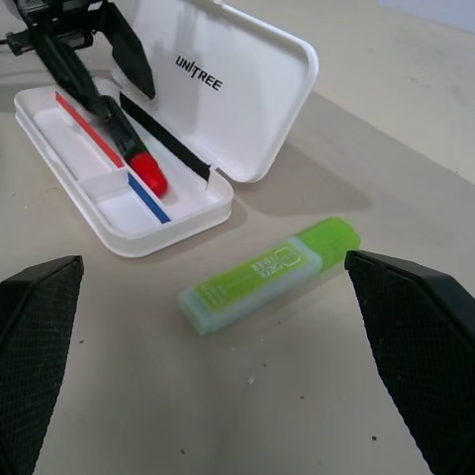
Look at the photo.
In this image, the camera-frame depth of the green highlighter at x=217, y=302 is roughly 181 mm.
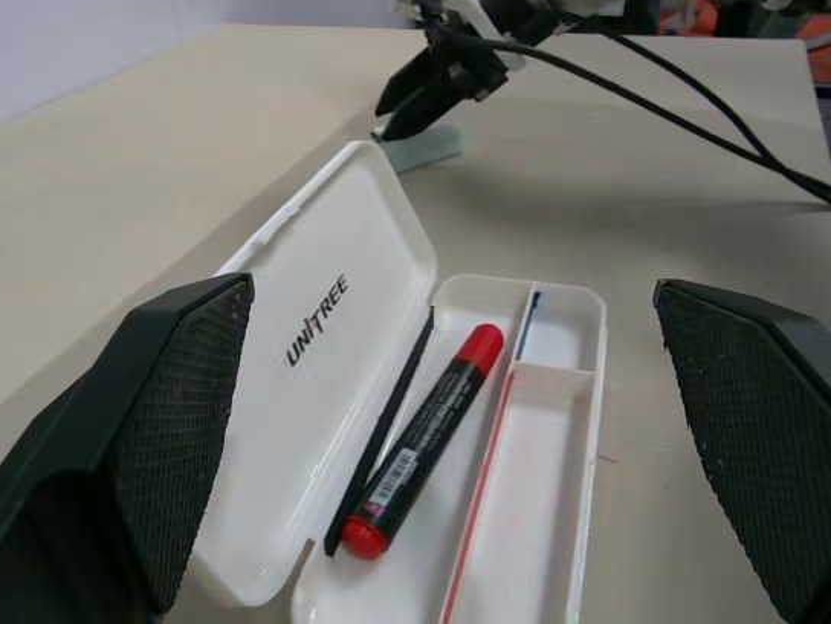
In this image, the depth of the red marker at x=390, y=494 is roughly 211 mm.
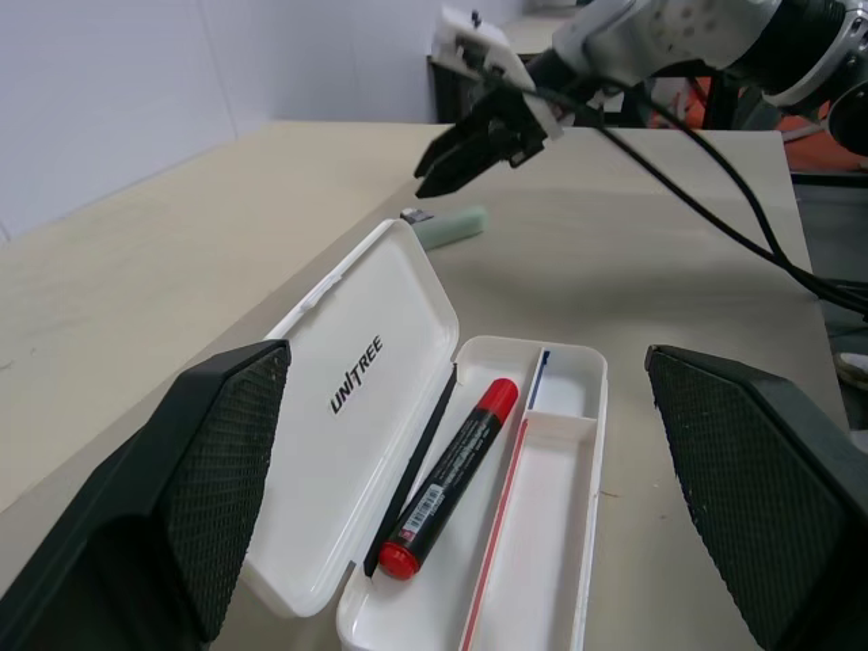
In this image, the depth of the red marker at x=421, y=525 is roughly 215 mm.
